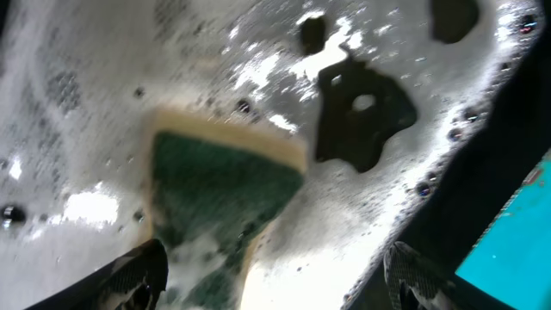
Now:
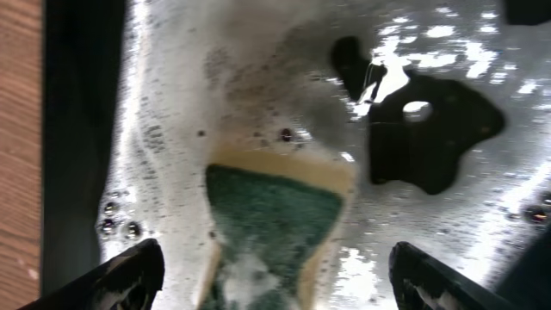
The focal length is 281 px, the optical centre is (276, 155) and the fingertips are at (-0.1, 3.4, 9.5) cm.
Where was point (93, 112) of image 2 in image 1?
out of view
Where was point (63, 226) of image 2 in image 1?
out of view
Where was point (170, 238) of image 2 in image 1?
[75, 223]
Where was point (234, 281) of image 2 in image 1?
[177, 265]
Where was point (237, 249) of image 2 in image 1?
[185, 229]
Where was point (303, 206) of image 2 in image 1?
[264, 182]
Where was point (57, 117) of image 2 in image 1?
out of view
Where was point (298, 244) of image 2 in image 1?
[250, 221]
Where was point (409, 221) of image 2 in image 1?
[339, 196]
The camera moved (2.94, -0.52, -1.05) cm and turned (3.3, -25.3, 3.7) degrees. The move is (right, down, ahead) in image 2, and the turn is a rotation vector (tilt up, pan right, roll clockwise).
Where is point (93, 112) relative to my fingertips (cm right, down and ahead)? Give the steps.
In image 1: out of view, so can't triangulate
Estimated depth ≈ 11.2 cm
Right of the camera = (x − centre x) × depth / focal length = (93 − 276) × 11.2 / 281 = -7.3 cm
Down from the camera = (y − centre y) × depth / focal length = (112 − 155) × 11.2 / 281 = -1.7 cm
From the fingertips = (right, down, depth) − fingertips = (-7.3, -1.7, 11.2) − (-0.1, 3.4, 9.5) = (-7.2, -5.1, 1.7) cm
Between the fingers? no
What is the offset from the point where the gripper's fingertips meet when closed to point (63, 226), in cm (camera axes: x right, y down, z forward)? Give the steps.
In image 1: out of view, so can't triangulate
Estimated depth ≈ 11.9 cm
Right of the camera ≈ -9.2 cm
Down from the camera ≈ 3.1 cm
From the fingertips = (right, down, depth) − fingertips = (-9.2, 3.1, 11.9) − (-0.1, 3.4, 9.5) = (-9.1, -0.3, 2.4) cm
Between the fingers? no
